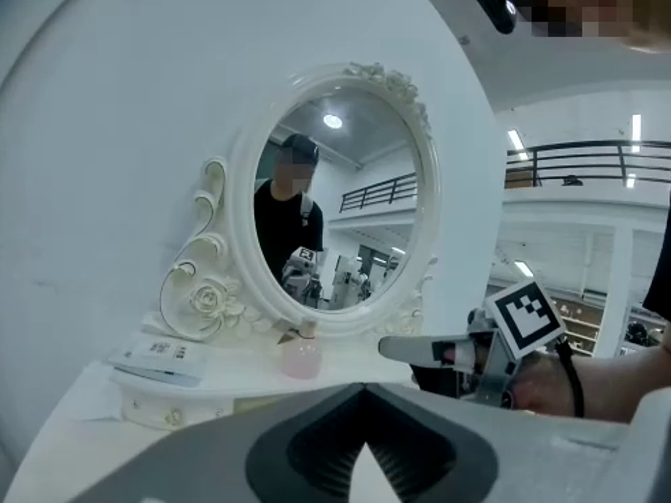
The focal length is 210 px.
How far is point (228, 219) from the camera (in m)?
0.30
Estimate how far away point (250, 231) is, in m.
0.33
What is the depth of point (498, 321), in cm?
16.6
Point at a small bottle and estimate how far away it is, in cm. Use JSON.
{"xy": [301, 353], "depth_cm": 34.4}
